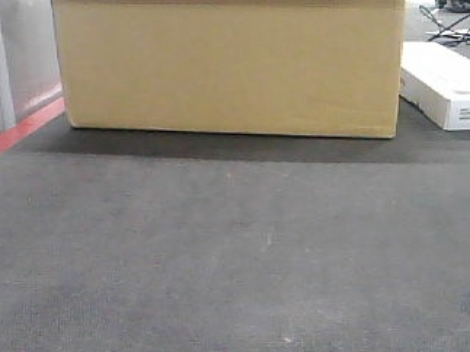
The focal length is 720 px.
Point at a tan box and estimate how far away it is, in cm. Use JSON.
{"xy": [229, 37], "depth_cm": 93.8}
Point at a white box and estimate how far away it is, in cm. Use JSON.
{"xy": [459, 93], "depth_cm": 104.9}
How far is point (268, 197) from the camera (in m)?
0.76
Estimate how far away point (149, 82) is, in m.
0.97
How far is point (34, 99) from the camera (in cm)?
117.0
